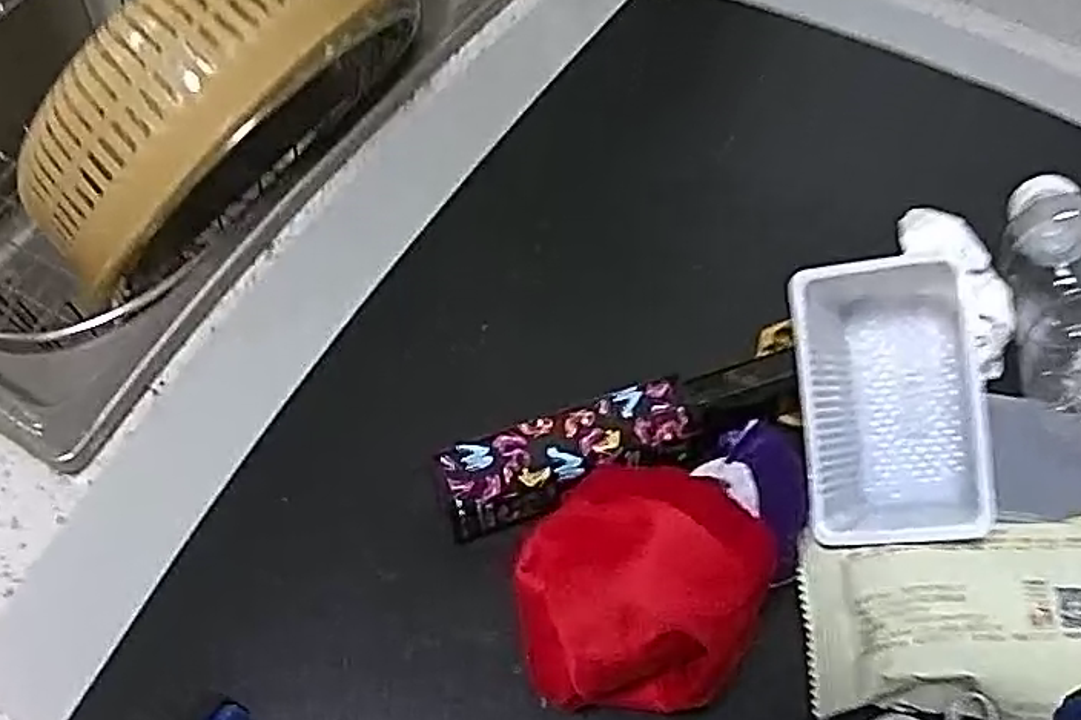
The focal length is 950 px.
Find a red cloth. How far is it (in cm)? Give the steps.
Position in the image: (644, 576)
Edge pixels: (514, 584), (764, 592)
Size in pixels = √((764 − 514)² + (592 − 584)²) = 250 px
True size ≈ 6.4 cm
Distance = focal length × true size ÷ size in pixels = 950 × 6.4 ÷ 250 = 24.3 cm
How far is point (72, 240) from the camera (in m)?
0.338
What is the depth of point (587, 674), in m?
0.229
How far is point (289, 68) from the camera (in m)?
0.323
